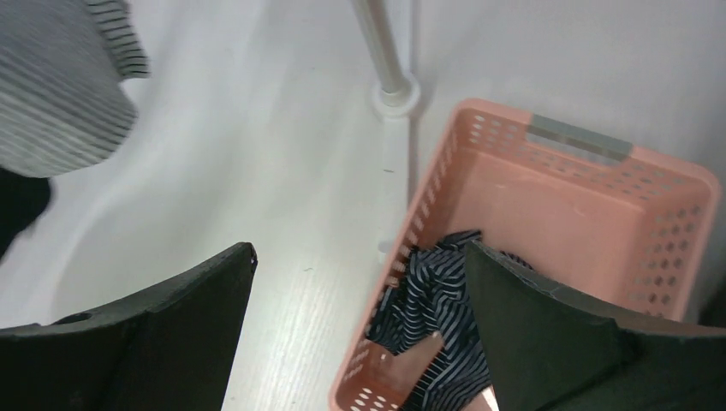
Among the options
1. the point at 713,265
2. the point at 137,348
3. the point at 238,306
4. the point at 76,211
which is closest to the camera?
the point at 137,348

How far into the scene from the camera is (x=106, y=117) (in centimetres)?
24.2

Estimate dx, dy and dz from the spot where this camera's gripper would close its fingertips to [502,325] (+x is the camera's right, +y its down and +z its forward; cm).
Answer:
(4.4, 1.9, -3.9)

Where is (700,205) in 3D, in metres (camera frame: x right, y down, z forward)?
(0.260, -0.001, 0.280)

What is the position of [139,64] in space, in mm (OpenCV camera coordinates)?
(-182, -117, 303)

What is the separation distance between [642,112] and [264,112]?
0.418 m

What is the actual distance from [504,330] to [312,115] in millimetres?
384

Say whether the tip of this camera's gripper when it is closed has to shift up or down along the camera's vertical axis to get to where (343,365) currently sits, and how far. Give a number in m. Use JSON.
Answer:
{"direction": "down", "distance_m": 0.111}

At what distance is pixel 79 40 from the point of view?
0.800ft

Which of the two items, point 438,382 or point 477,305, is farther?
point 438,382

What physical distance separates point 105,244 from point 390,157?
0.377 meters

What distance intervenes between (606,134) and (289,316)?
0.382 m

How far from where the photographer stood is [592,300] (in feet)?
0.281

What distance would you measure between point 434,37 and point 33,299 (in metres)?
0.601

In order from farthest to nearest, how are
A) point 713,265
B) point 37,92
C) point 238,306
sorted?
point 713,265, point 37,92, point 238,306

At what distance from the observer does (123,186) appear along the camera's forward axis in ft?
1.576

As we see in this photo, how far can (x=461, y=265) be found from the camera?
0.306m

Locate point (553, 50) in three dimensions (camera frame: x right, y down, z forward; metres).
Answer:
(0.213, -0.173, 0.406)

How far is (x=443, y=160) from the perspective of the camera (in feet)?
1.155

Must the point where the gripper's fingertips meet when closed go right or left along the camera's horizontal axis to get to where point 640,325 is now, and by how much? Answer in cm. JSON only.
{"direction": "right", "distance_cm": 5.2}

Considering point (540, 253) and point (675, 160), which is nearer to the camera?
point (675, 160)

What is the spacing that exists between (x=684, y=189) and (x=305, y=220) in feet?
1.141

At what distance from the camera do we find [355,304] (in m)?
0.391

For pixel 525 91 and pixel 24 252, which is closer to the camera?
pixel 525 91

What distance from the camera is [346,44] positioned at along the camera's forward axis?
460 millimetres

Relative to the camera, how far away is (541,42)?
1.348 feet

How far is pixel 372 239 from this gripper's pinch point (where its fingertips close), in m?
0.253
